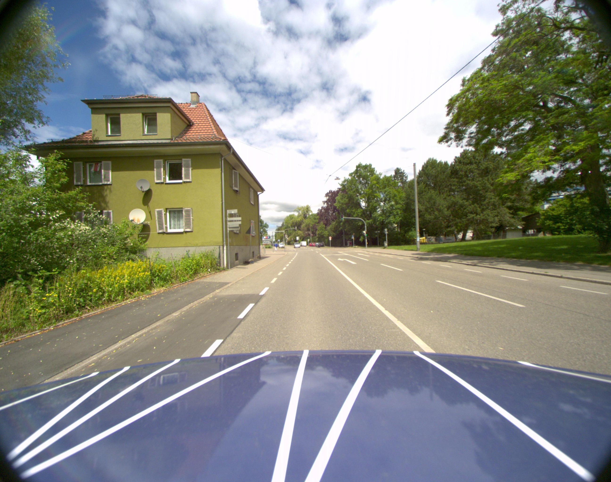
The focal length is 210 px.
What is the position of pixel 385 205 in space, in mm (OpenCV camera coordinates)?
(15798, -7724, 43272)

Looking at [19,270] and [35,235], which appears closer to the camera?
[19,270]

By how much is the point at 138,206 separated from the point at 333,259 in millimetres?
13980

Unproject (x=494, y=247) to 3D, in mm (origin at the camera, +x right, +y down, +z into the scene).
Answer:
(17601, 346, 20103)

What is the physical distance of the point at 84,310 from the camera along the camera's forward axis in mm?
4909

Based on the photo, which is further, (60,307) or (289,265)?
(289,265)

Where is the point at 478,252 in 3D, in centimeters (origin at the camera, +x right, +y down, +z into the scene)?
(1393, 78, 1740)

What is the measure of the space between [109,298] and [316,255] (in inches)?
775

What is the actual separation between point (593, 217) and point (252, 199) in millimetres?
20913

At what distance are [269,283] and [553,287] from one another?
387 inches

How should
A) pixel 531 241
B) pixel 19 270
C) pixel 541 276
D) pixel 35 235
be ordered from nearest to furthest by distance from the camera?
pixel 19 270 < pixel 35 235 < pixel 541 276 < pixel 531 241

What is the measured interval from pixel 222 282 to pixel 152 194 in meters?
7.00

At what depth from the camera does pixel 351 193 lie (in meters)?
46.0

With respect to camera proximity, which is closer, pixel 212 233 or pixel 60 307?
pixel 60 307

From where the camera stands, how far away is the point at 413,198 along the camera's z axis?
38.5m

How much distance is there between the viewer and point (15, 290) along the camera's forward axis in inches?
191

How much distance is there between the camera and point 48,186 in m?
5.14

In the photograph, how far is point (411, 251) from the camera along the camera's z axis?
2490 centimetres

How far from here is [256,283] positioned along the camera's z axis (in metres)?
8.91

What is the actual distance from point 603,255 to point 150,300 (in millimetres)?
20117

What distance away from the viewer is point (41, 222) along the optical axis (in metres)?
4.89

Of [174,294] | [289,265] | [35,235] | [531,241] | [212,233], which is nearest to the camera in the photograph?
[35,235]

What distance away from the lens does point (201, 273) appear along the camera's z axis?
10072 mm
